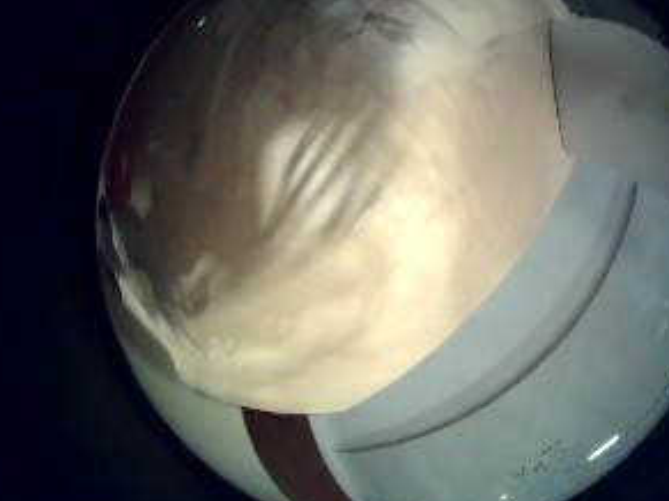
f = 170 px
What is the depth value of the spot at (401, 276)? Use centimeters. 9.6 cm
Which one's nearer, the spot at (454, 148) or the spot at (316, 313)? the spot at (454, 148)
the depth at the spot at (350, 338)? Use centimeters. 12.4 cm
